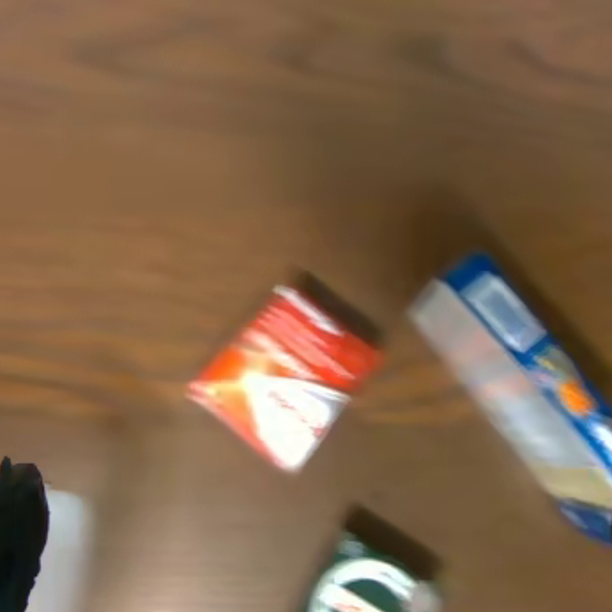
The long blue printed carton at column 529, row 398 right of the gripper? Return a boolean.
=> true
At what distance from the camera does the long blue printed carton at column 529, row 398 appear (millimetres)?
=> 277 mm.
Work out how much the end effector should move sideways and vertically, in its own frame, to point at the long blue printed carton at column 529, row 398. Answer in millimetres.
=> 96 mm right / 86 mm down.
